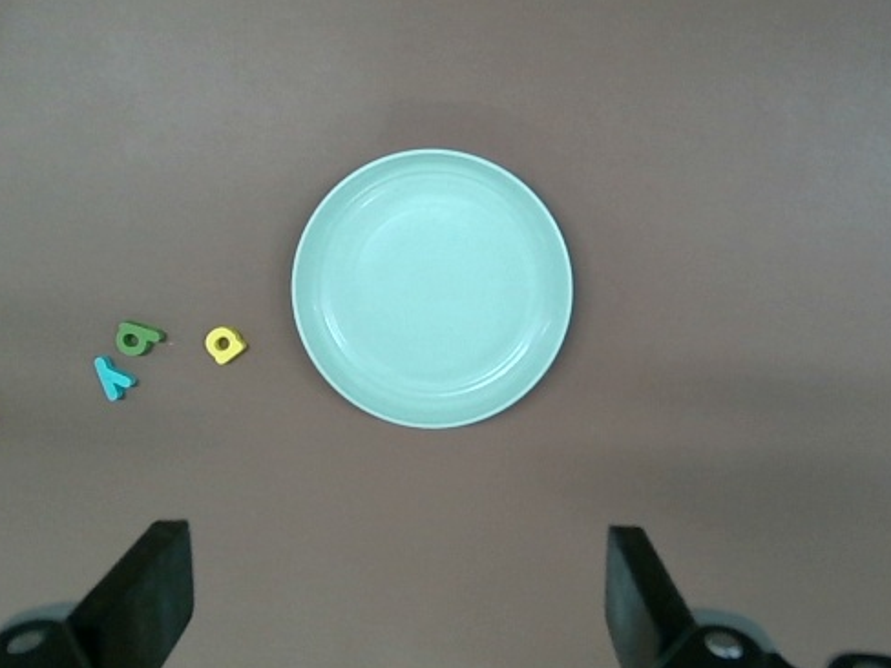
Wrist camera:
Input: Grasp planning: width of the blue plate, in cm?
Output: 19.7 cm
